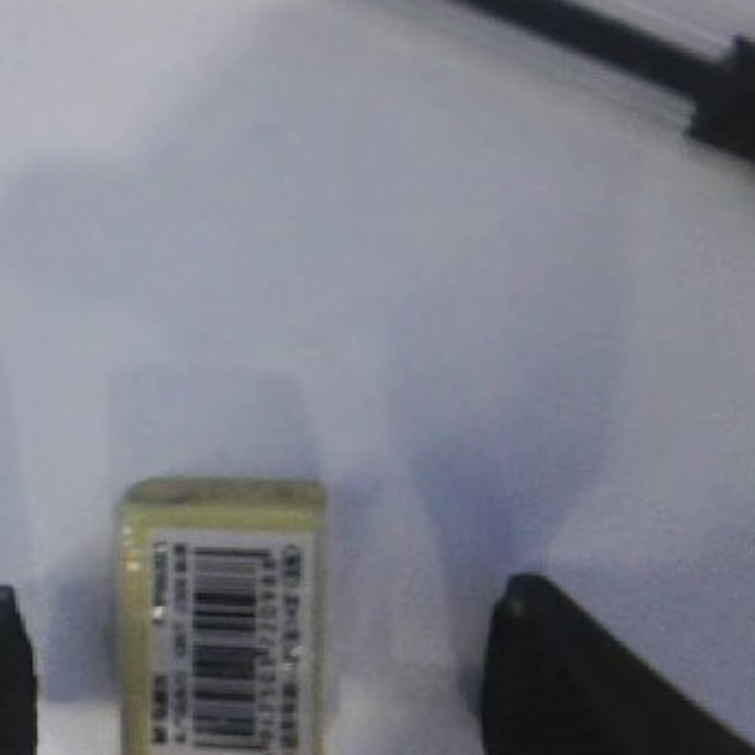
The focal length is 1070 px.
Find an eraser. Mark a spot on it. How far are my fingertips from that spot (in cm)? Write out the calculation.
Where the fingertips would meet: at (252, 614), depth ≈ 12.1 cm
Eraser: at (222, 659), depth ≈ 11.3 cm
Ahead = object depth - fingertip depth = 11.3 - 12.1 = -0.8 cm
Right of the fingertips ≈ -0.3 cm
Down from the fingertips ≈ 0.3 cm
Straight-line distance = sqrt(ahead^2 + right^2 + down^2) = sqrt((-0.8)^2 + (-0.3)^2 + 0.3^2) = 0.9 cm
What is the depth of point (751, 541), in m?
0.12
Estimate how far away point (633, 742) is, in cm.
8.4
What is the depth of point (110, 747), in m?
0.13
